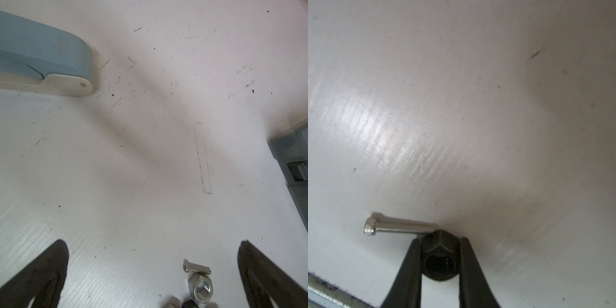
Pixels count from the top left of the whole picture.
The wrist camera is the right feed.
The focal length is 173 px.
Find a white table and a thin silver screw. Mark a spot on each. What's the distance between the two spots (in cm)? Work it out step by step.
White table: at (374, 120), depth ≈ 8.0 cm
Thin silver screw: at (399, 229), depth ≈ 9.3 cm
Difference across the image ≈ 5.3 cm
Depth difference = 9.3 - 8.0 = 1.3 cm
Straight-line distance = √(difference across the image² + depth difference²) = √(5.3² + 1.3²) = 5.5 cm
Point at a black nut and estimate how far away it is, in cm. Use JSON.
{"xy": [438, 257], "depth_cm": 9.3}
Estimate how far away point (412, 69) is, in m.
0.073
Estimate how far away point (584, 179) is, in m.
0.084
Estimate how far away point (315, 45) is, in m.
0.072
